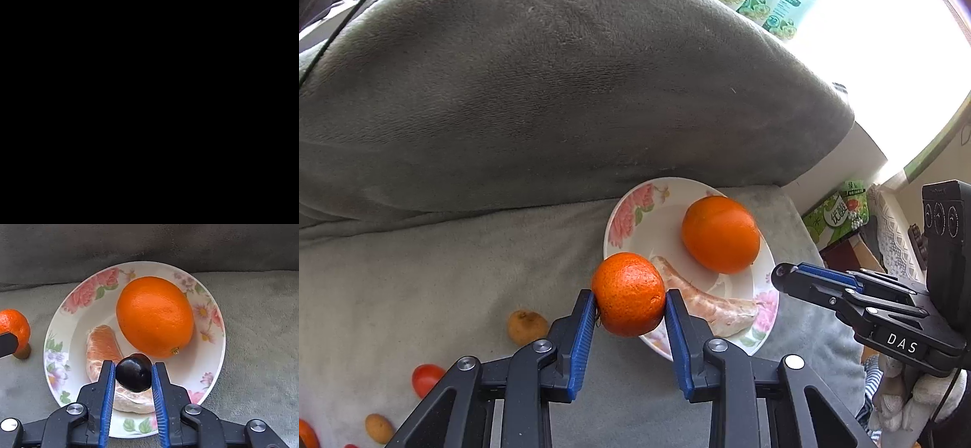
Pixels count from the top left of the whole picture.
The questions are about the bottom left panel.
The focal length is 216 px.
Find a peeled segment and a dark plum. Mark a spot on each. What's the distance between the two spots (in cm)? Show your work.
Peeled segment: pixel (103, 348), depth ~ 21.0 cm
Dark plum: pixel (134, 374), depth ~ 12.2 cm
Difference across the image ~ 2.9 cm
Depth difference = 21.0 - 12.2 = 8.8 cm
Total distance = sqrt(difference across the image**2 + depth difference**2) = sqrt(2.9**2 + 8.8**2) = 9.3 cm
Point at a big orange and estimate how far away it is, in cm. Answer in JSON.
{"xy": [154, 316], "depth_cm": 16.9}
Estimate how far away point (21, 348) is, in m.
0.177
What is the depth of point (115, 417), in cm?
17.5
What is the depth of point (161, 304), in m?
0.169
